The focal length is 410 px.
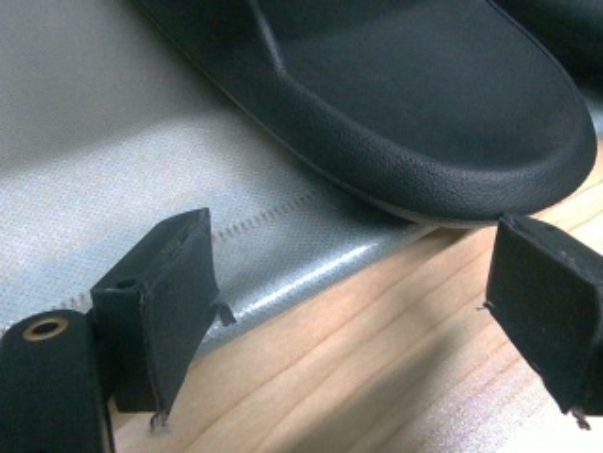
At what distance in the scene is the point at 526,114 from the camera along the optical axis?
0.108 m

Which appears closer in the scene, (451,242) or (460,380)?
(460,380)

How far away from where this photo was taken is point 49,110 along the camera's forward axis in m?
0.139

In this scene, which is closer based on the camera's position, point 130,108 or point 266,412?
point 266,412

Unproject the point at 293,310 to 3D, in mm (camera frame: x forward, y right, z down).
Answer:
(113, -2, 23)

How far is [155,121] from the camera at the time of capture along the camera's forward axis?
0.458 ft

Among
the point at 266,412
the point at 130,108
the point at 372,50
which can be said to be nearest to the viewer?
the point at 266,412

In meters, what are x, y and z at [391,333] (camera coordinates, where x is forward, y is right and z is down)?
(0.111, 0.025, 0.029)

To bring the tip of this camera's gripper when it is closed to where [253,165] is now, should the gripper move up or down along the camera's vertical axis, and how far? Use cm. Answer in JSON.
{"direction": "up", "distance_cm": 2.7}

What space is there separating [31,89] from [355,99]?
11.5cm

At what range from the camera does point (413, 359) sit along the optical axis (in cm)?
10.7

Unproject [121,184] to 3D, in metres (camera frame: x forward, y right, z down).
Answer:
(0.125, -0.054, -0.013)

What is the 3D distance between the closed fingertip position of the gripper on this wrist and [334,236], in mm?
7

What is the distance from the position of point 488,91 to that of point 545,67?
2.4 centimetres

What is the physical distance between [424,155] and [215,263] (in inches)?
2.39

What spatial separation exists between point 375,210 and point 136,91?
0.095 m

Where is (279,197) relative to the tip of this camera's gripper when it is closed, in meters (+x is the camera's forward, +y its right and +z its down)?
(0.013, -0.020, -0.016)

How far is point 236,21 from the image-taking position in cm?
11.6

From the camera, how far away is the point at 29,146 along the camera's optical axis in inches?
5.11

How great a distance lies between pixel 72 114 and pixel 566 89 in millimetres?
155

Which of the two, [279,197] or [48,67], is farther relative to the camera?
[48,67]

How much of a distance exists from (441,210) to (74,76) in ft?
0.445

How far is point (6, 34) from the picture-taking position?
0.158 meters

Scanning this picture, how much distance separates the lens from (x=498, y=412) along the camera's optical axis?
0.333 ft

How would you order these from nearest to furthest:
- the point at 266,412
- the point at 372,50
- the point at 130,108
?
1. the point at 266,412
2. the point at 372,50
3. the point at 130,108

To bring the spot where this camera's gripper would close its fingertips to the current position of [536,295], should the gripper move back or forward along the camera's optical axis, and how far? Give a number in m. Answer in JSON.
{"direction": "back", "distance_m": 0.036}

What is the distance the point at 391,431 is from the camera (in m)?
0.098
